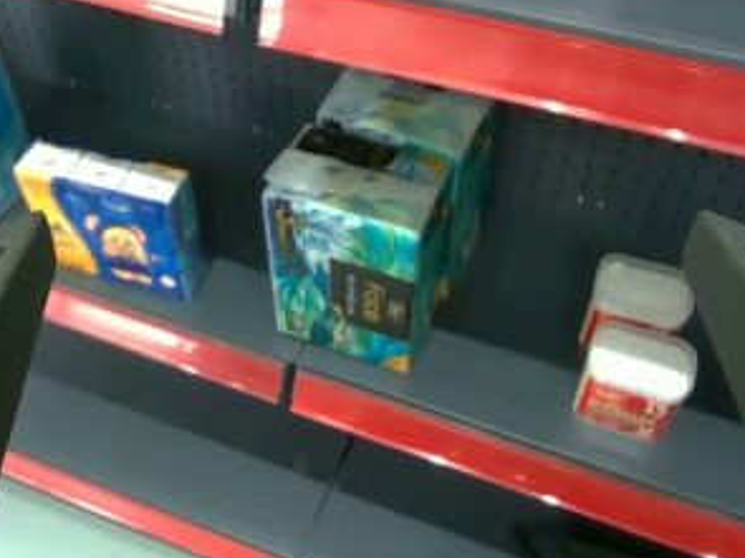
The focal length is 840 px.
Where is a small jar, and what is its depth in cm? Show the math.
Pixel: (635, 385)
Endpoints: (583, 367), (686, 396)
Size in the image = √((686 - 583)² + (396 - 367)²) = 107 px
Actual size ≈ 8.0 cm
Distance from the camera = focal length × actual size / size in the image = 840 × 8.0 / 107 = 62.8 cm
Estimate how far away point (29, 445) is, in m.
1.032
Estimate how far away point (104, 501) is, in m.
1.005
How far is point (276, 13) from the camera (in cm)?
46.3
